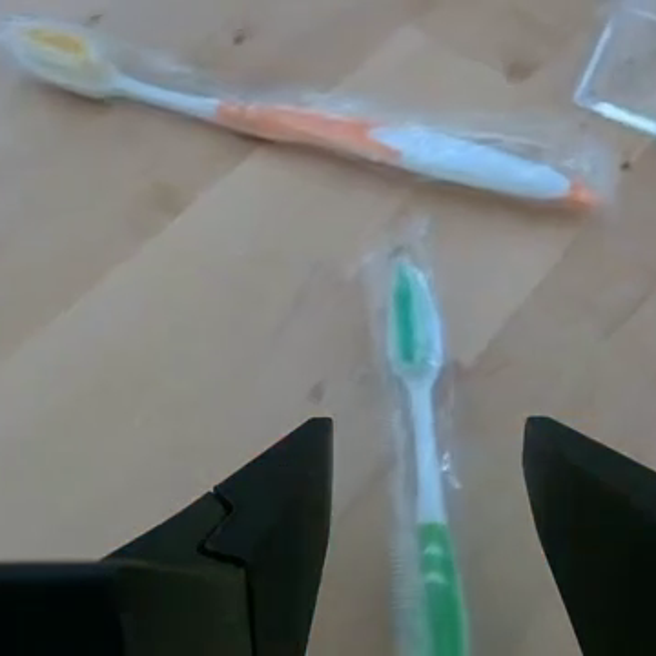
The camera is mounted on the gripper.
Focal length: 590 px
Input: my fingertips and the green toothbrush: how far apart? (in cm)
Output: 5.1
